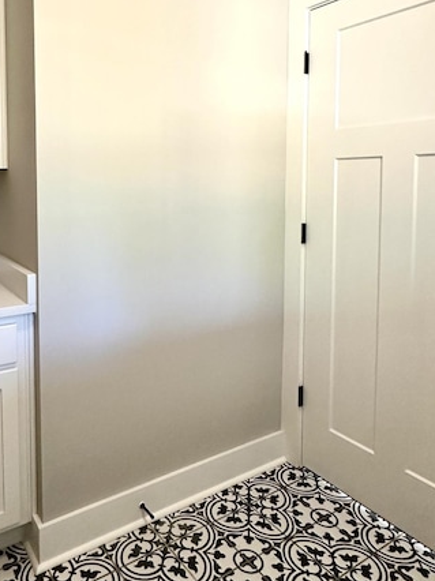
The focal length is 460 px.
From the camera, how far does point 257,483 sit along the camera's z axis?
2.36 m

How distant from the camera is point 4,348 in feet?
5.10

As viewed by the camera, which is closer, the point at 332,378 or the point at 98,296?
the point at 98,296

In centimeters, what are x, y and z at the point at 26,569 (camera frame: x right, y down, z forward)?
(-70, 97, 174)

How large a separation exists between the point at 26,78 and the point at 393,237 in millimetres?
1514

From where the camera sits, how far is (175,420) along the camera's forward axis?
2.07 m

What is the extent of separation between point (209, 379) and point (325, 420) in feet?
1.89

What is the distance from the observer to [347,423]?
2.26 metres

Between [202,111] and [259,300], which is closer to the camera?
[202,111]

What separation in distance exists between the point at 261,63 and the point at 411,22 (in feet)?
1.95

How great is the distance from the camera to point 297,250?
7.42ft

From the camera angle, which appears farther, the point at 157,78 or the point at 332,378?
the point at 332,378

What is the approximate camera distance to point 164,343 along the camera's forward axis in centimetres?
195

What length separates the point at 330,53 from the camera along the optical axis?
1.96 m

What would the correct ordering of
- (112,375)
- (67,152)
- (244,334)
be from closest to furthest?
(67,152) → (112,375) → (244,334)

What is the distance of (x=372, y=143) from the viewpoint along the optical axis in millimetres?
1902

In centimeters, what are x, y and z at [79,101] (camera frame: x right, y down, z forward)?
(-48, -67, 147)

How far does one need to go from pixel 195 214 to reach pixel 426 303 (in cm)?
91

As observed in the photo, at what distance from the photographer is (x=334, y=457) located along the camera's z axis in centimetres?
234

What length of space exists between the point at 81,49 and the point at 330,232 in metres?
1.31

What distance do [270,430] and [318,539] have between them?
1.74 ft

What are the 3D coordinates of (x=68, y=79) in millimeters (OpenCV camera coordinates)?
(-511, -731, 1420)

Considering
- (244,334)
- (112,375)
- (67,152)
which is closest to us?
(67,152)
